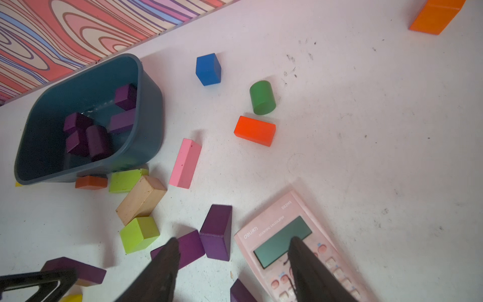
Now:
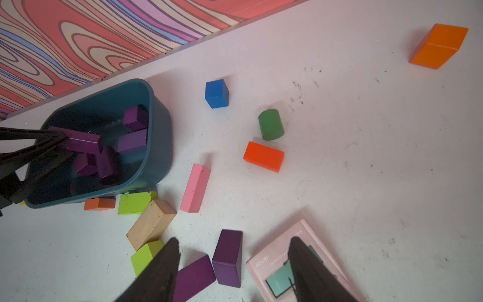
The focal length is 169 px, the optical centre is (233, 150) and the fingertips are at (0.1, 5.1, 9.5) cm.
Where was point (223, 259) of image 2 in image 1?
[210, 231]
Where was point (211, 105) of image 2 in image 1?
[203, 82]
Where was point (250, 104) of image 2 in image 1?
[242, 79]
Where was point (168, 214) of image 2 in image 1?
[158, 190]
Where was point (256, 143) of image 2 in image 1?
[247, 117]
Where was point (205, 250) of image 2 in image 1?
[195, 225]
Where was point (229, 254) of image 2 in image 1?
[217, 228]
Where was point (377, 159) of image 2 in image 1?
[372, 129]
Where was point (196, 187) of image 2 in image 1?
[185, 161]
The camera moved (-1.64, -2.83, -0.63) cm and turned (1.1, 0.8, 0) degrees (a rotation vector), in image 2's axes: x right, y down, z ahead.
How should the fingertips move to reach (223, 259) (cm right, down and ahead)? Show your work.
Match in image 1: (210, 231)
Lens distortion: small, but non-square pixels can throw off triangulation
Depth by eye ≈ 19.6 cm
Right of the camera ≈ -1.2 cm
Down from the camera ≈ 11.7 cm
Offset = (right, down, depth) − fingertips = (-1.2, 11.7, 19.6) − (0.1, 5.1, 9.5) = (-1.3, 6.6, 10.1) cm
Would the fingertips close on that exact spot? no
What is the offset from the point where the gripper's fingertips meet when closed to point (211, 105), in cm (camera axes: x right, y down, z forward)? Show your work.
Match in image 1: (203, 82)
Lens distortion: small
Corrected for the turn = (203, 82) rotated by (-1.1, -0.8, 0) degrees = (201, 86)
Parallax in y = 86 − 105 = -19 px
Pixels from centre = 86 − 150 = -64 px
Depth = (focal length × move down − pixels from centre × move ahead) ÷ parallax = (169 × (-2.83) − (-64) × (-0.63)) ÷ (-19) = (-478.27 − 40.32) ÷ (-19) = -518.59 ÷ (-19) = 27.3 cm
Right of the camera ≈ -3.5 cm
Down from the camera ≈ -6.8 cm
Offset = (right, down, depth) − fingertips = (-3.5, -6.8, 27.3) − (0.1, 5.1, 9.5) = (-3.6, -11.9, 17.8) cm
Would the fingertips close on that exact spot? no
